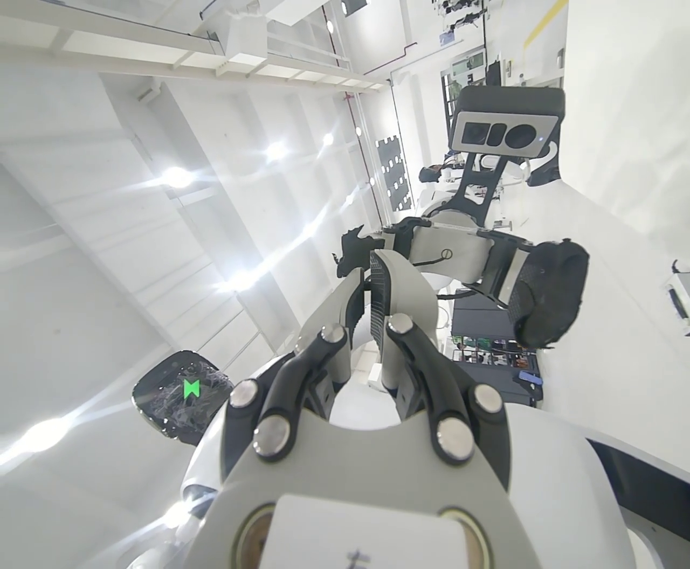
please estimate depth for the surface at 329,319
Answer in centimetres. Estimated at 9.6 cm.
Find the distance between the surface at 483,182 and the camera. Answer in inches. 8.9 in, roughly.
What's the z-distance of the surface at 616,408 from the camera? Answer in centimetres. It's 170.6 cm away.
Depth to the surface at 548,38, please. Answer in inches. 98.1 in, roughly.
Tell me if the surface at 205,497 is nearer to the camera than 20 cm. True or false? False
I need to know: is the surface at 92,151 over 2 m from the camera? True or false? True
